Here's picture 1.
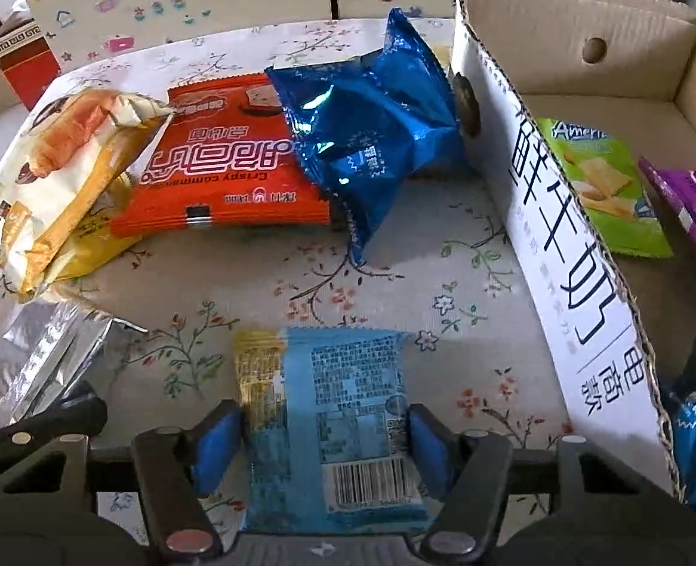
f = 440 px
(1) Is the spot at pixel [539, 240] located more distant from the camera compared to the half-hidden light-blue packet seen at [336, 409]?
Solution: Yes.
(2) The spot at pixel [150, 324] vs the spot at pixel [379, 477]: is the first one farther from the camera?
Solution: Yes.
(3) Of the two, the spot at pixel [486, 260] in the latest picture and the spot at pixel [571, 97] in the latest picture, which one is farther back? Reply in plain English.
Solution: The spot at pixel [571, 97] in the latest picture is farther.
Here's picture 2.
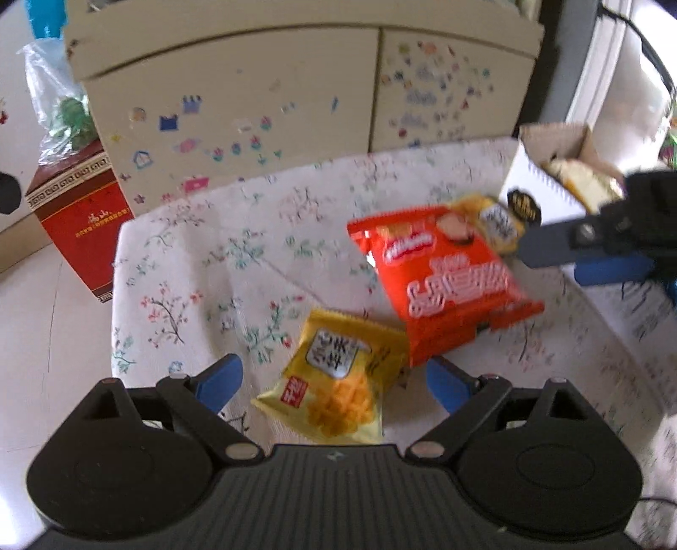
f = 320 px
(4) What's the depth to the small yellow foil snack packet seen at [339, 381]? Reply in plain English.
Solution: Depth: 15.8 cm.
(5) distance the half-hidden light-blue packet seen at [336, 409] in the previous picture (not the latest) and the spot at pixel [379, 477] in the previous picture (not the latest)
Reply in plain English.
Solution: It's about 2.5 cm.
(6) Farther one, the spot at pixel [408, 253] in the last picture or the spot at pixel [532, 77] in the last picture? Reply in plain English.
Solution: The farther one is the spot at pixel [532, 77] in the last picture.
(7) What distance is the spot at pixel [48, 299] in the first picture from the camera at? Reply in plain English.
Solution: About 16.3 cm.
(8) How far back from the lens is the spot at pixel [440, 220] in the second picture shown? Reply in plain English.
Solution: Approximately 19.9 cm.
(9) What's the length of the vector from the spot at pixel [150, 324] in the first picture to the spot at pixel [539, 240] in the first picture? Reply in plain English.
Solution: It's about 17.0 cm.
